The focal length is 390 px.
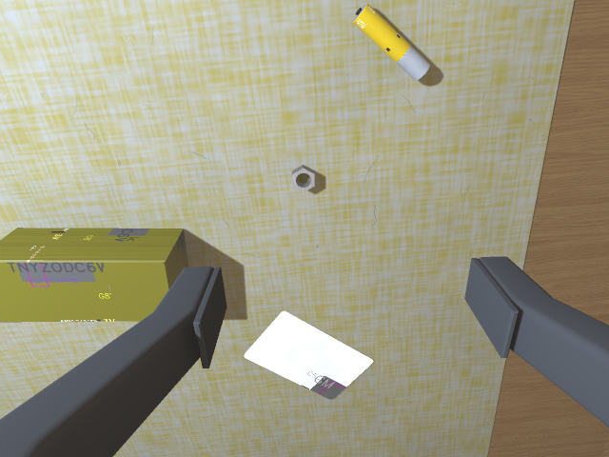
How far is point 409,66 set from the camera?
19.6cm

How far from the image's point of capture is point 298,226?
247 mm

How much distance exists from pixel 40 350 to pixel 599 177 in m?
1.334

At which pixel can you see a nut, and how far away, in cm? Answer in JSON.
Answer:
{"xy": [305, 185], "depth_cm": 23.0}

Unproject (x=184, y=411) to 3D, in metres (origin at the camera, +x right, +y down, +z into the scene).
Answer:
(-0.099, 0.150, 0.323)

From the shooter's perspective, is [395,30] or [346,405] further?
[346,405]

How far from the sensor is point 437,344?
0.296m

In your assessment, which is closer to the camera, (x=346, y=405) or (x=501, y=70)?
(x=501, y=70)

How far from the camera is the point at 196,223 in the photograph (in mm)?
244

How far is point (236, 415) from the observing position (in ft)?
1.073

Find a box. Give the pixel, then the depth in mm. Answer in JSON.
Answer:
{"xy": [81, 273], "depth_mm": 214}

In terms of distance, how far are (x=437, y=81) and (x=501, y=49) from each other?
0.036 meters

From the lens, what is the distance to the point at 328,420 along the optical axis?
13.11 inches

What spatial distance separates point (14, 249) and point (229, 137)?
0.133 metres

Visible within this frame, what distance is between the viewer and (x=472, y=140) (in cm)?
22.4

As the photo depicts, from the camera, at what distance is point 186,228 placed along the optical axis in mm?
246

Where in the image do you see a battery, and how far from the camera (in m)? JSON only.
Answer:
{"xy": [391, 42], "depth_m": 0.190}

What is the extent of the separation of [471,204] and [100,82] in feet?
0.730

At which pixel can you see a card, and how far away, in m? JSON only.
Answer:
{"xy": [307, 356], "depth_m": 0.297}

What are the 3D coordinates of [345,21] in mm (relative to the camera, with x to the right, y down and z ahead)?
(21, -103, 195)
